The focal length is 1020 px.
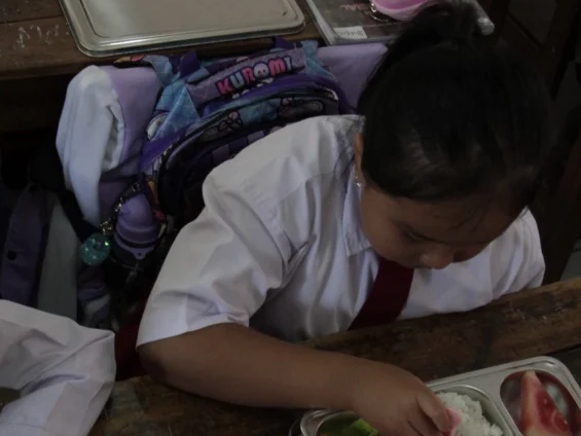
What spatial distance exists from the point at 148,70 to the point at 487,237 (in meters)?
0.72

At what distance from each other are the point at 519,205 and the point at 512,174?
0.06 metres

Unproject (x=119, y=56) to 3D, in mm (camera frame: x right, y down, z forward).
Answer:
(-307, -291, 1822)

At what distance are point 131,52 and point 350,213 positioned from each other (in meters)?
0.60

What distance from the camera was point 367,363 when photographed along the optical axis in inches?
51.3

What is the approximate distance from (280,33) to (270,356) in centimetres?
82

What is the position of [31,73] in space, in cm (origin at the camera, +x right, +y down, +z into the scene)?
(-45, -25, 177)

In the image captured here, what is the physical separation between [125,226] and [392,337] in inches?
21.0

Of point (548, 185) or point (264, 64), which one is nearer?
point (264, 64)

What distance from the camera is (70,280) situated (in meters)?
1.90

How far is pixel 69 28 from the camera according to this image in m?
1.86

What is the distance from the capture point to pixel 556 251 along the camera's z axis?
2.75 meters

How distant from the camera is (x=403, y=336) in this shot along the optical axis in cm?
142

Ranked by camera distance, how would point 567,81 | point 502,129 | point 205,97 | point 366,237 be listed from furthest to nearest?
point 567,81, point 205,97, point 366,237, point 502,129

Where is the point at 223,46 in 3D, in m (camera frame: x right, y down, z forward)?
(-0.12, -0.32, 1.89)

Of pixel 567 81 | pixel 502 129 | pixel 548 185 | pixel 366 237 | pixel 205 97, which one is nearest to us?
pixel 502 129

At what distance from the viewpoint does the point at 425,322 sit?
4.77 feet

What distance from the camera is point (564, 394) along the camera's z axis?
54.1 inches

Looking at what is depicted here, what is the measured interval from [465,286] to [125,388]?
0.54m

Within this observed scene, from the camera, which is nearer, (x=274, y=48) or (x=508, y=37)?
(x=274, y=48)

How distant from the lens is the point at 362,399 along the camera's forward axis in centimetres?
126

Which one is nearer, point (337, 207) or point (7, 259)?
point (337, 207)

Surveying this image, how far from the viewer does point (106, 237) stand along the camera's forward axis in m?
1.77
